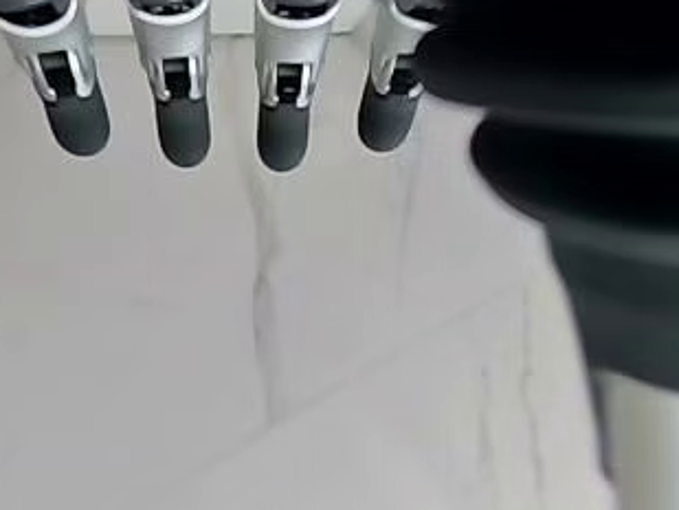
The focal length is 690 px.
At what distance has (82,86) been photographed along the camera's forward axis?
0.517 ft

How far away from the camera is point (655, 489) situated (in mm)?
125

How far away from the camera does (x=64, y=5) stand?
12.9 centimetres

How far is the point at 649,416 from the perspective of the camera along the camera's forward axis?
10.7cm

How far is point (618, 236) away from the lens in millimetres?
77

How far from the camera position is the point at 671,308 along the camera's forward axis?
8.4cm

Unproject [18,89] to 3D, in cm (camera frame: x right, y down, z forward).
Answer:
(-45.6, -23.5, 95.8)

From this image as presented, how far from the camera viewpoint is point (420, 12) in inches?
4.71

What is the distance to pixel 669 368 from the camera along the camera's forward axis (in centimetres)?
9.2

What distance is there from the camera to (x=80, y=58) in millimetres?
150

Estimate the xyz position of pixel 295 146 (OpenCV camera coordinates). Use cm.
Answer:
(-1.2, -2.9, 18.4)

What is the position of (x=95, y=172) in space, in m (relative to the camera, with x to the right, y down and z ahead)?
(-0.345, -0.116, 0.950)
